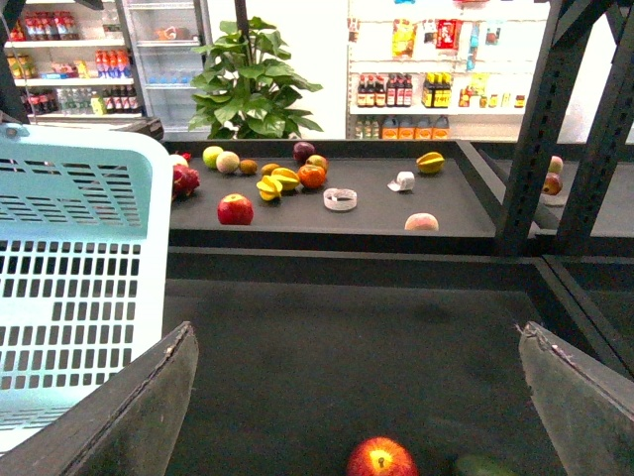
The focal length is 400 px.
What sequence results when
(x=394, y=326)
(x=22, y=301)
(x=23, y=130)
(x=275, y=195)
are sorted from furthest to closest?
(x=275, y=195)
(x=394, y=326)
(x=22, y=301)
(x=23, y=130)

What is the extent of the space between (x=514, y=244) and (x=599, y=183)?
18.6 cm

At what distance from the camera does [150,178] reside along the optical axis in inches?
15.11

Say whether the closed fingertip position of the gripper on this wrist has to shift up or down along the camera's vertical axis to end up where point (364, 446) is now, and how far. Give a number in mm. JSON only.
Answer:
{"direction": "down", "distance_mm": 222}

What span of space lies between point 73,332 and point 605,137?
0.884 meters

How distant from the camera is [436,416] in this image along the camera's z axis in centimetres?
56.5

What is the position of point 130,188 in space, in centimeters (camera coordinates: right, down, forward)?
(-19.0, -5.4, 39.8)

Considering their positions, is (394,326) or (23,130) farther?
(394,326)

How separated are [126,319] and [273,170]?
86.8 centimetres

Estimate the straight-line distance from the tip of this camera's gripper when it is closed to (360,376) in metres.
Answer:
0.568

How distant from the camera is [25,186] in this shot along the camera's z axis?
387 millimetres

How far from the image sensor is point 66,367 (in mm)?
465

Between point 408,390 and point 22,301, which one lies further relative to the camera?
point 408,390

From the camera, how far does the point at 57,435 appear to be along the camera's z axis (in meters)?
0.063

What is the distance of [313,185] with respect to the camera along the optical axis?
4.173ft

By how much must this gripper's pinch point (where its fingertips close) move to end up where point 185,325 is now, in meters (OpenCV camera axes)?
(-0.045, 0.001, 0.011)

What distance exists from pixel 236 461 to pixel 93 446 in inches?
20.70

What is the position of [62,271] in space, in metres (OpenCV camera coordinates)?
(-0.318, 0.036, 0.489)

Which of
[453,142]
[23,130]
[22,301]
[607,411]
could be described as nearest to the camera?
[607,411]

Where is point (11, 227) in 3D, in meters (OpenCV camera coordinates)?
(-0.356, -0.018, 0.454)

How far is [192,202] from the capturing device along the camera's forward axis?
1187mm

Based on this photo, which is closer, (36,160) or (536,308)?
(36,160)

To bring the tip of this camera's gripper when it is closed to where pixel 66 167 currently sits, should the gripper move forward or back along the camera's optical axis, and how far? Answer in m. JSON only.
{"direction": "forward", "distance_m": 0.262}

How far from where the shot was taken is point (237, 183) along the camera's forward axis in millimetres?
1305

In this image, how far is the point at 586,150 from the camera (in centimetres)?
73.1

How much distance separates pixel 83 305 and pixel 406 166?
1140 mm

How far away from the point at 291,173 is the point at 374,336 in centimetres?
70.9
